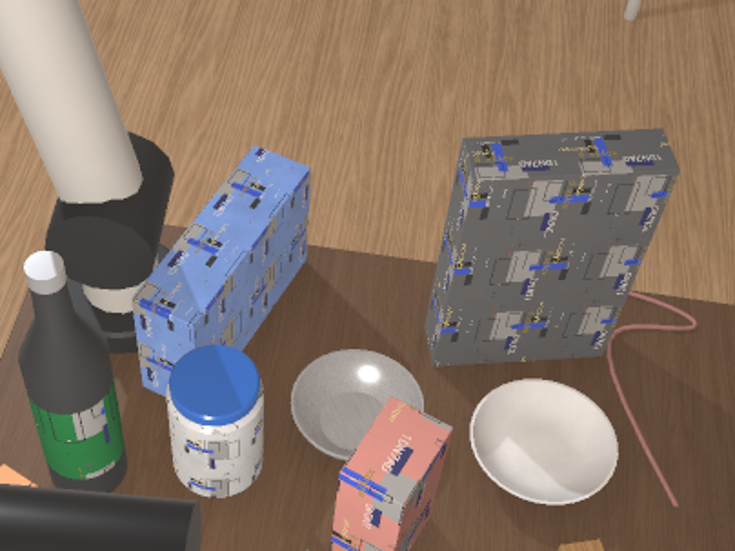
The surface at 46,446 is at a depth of thirty-nine inches.
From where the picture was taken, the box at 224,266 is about forty-two inches away.
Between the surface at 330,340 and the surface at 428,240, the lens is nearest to the surface at 330,340.
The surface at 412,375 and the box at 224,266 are nine inches apart.
